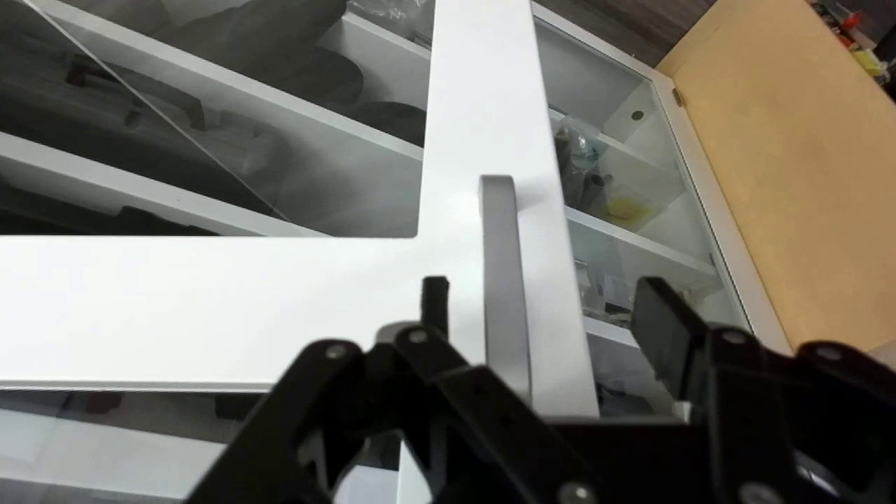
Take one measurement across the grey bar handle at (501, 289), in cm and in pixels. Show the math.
Actual size ~ 1.3 cm
Edges: (484, 290), (523, 288)
Size in pixels = sqrt((523 - 484)**2 + (290 - 288)**2) = 39 px
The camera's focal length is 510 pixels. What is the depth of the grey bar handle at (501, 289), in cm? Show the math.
Depth = focal length * actual size / size in pixels = 510 * 1.3 / 39 = 17.0 cm
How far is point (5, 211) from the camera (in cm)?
45.4
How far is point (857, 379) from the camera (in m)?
0.107
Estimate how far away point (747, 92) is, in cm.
108.5
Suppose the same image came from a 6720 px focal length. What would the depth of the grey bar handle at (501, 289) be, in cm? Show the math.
Depth = focal length * actual size / size in pixels = 6720 * 1.3 / 39 = 224.0 cm
